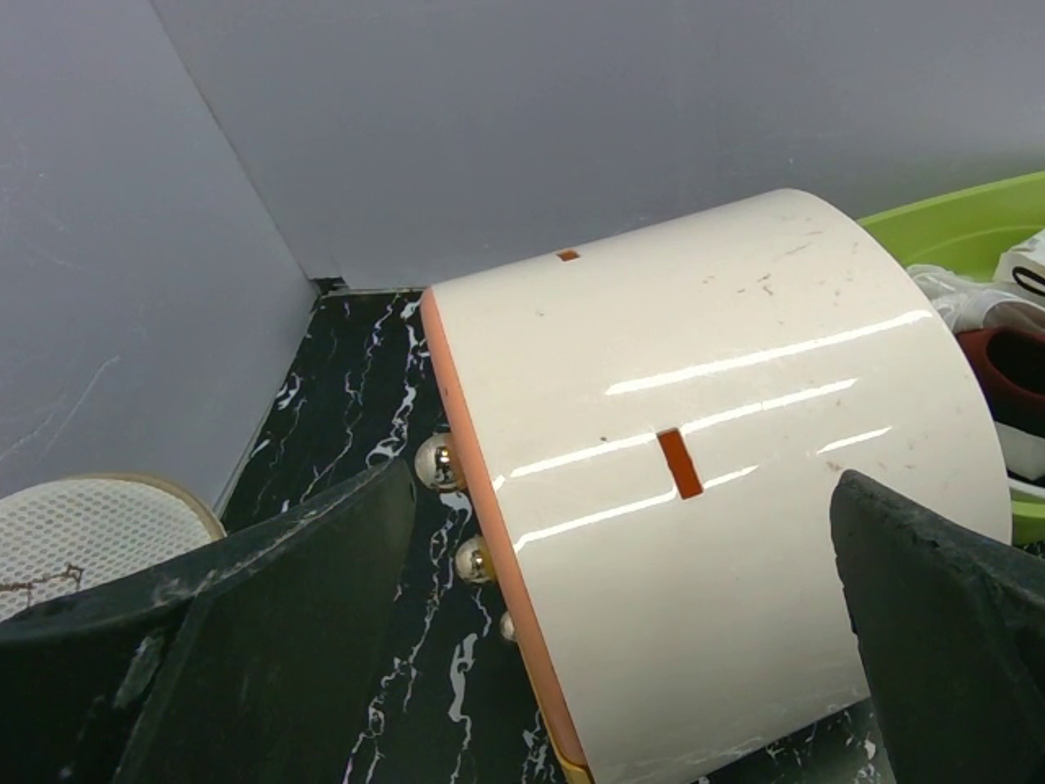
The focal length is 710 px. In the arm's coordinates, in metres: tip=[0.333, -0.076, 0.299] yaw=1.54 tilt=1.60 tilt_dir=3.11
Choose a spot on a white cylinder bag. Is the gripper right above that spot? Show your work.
White cylinder bag: pixel (699, 360)
Spot straight below the gripper: (644, 642)
Offset right in the picture ≈ 0.021 m
Offset up in the picture ≈ 0.079 m
Picture right, in the arm's axes = (cos(yaw), sin(yaw)) = (cos(1.54), sin(1.54)) = (0.031, 1.000)
Picture up, in the arm's axes = (-sin(yaw), cos(yaw)) = (-1.000, 0.031)
Move = offset right * picture right + offset up * picture up = 0.021 * (0.031, 1.000) + 0.079 * (-1.000, 0.031) = (-0.078, 0.023) m
New position = tip + move = (0.333, -0.076) + (-0.078, 0.023) = (0.255, -0.053) m
Distance to move = sqrt((-0.078)^2 + 0.023^2) = 0.081 m
Lined up (within 0.02 m)? 0.081 >= 0.02, so no
